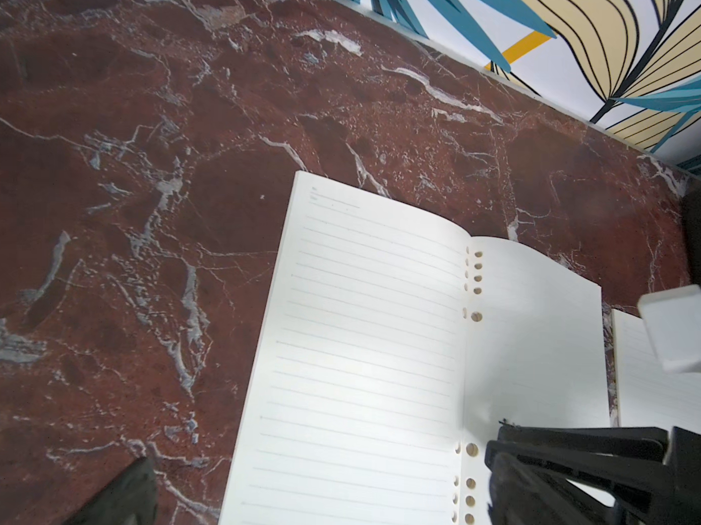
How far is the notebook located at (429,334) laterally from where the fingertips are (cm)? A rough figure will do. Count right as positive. +8
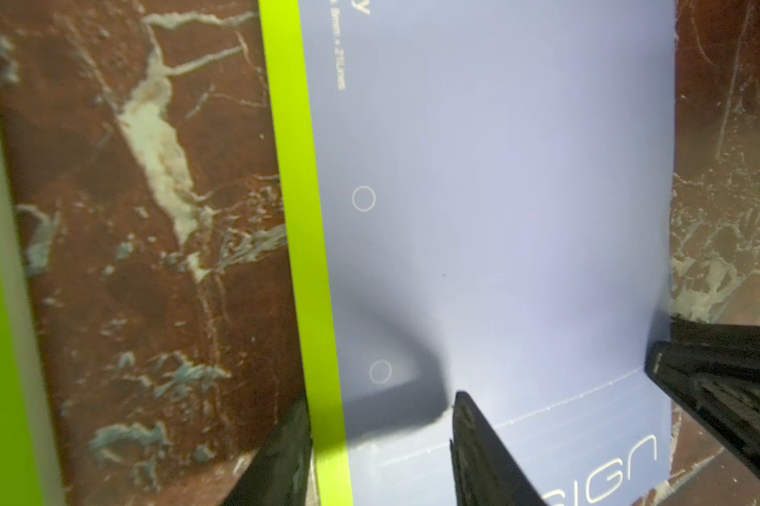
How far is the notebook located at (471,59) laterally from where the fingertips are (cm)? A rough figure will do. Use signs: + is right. +3
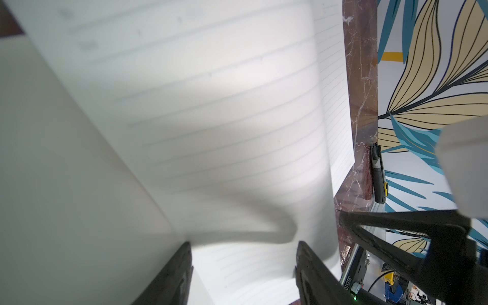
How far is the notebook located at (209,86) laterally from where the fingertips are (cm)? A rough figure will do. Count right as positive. -1
